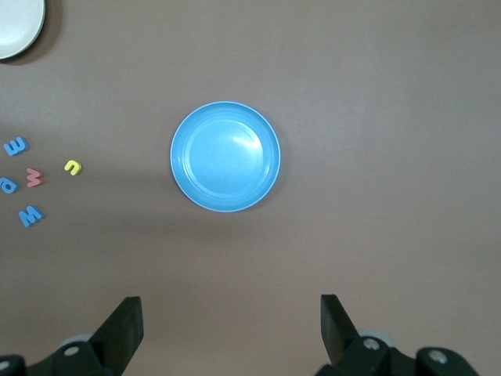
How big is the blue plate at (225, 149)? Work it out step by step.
Actual size ≈ 19.6 cm
Opposite edges: (225, 102), (225, 211)
Size in pixels = 211 - 102 = 109 px
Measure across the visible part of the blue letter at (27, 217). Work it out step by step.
Actual size ≈ 3.9 cm
Opposite edges: (22, 221), (38, 210)
Size in pixels = sqrt((38 - 22)^2 + (221 - 210)^2) = 19 px
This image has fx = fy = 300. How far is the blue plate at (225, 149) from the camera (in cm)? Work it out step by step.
Distance from the camera = focal length * actual size / size in pixels = 300 * 19.6 / 109 = 53.9 cm
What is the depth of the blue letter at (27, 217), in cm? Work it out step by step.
Distance from the camera = focal length * actual size / size in pixels = 300 * 3.9 / 19 = 61.6 cm
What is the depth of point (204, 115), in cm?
54.1
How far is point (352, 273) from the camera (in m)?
0.592
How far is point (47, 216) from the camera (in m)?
0.582
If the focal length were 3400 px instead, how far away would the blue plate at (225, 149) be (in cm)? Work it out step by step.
Distance from the camera = focal length * actual size / size in pixels = 3400 * 19.6 / 109 = 611.4 cm
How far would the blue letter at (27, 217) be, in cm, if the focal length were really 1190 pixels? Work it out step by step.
Distance from the camera = focal length * actual size / size in pixels = 1190 * 3.9 / 19 = 244.3 cm
